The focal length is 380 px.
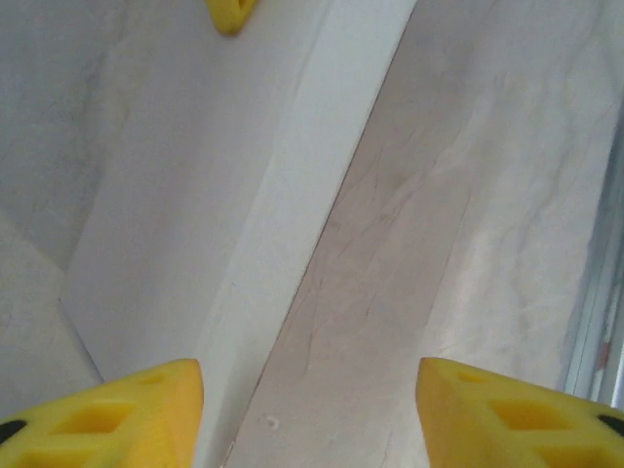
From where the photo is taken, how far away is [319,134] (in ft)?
0.37

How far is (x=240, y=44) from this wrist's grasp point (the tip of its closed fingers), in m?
0.12

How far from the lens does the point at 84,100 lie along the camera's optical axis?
25.9 cm

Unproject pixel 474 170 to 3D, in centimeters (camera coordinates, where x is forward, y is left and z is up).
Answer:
(27.2, -12.0, 4.6)

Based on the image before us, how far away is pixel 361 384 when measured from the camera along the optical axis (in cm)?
23.5

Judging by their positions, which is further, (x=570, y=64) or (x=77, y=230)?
(x=570, y=64)

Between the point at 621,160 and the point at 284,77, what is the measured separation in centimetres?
29.4

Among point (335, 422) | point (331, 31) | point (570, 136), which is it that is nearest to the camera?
point (331, 31)

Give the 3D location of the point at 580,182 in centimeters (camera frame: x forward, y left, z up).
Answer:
(27.7, -20.0, 3.8)

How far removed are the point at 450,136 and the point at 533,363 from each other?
0.16 metres

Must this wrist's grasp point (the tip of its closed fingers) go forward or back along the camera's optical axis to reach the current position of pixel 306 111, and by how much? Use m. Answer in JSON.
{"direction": "forward", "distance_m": 0.020}

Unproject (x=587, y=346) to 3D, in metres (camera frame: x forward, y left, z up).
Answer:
(0.251, -0.186, -0.074)

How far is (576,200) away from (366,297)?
172mm

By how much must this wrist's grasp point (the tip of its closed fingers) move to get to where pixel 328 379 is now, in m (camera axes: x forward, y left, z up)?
(0.141, -0.012, -0.053)

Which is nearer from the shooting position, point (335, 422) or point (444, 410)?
point (444, 410)

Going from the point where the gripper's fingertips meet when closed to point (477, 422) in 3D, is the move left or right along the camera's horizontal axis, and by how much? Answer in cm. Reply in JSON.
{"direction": "right", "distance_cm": 2.8}

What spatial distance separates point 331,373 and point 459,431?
17.2 centimetres

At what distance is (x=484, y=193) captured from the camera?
269 mm

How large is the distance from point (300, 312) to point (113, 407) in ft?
0.57

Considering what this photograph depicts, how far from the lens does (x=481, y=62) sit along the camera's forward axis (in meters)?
0.29

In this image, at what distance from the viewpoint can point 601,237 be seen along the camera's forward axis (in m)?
0.27

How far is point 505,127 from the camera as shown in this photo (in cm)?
28.1

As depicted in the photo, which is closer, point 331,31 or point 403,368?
point 331,31

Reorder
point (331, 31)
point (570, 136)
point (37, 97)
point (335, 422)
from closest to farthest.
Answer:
point (331, 31) → point (335, 422) → point (37, 97) → point (570, 136)

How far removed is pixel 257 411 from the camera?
0.743 feet

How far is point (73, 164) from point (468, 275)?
0.27 meters

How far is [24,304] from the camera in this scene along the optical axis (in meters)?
0.23
